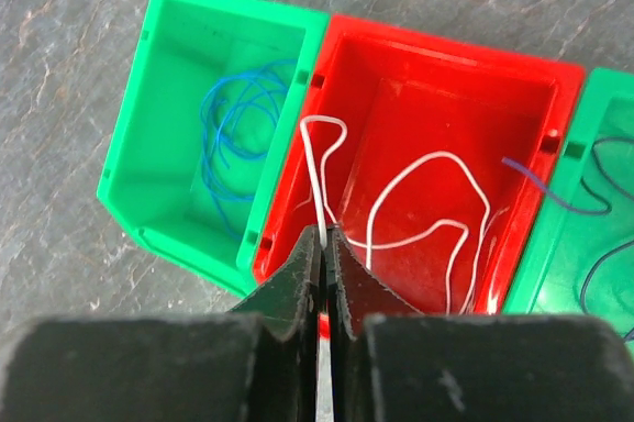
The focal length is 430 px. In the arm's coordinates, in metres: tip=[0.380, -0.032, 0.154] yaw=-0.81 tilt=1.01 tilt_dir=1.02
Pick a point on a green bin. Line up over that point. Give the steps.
Green bin: at (202, 35)
Going straight down, the gripper lands at: (402, 227)
Error right in the picture: about -0.123 m
Error up in the picture: about 0.129 m
Picture right, in the arm's axes = (cos(yaw), sin(yaw)) = (cos(-0.81), sin(-0.81)) = (0.689, -0.724)
Picture up, in the arm's axes = (-sin(yaw), cos(yaw)) = (0.724, 0.689)
Move = error right * picture right + error up * picture up = -0.123 * (0.689, -0.724) + 0.129 * (0.724, 0.689) = (0.009, 0.178) m
Target = tip + move = (0.380, -0.032) + (0.009, 0.178) = (0.389, 0.146) m
Distance to move = sqrt(0.009^2 + 0.178^2) = 0.178 m
Lined up already (within 0.02 m)? 0.178 >= 0.02, so no
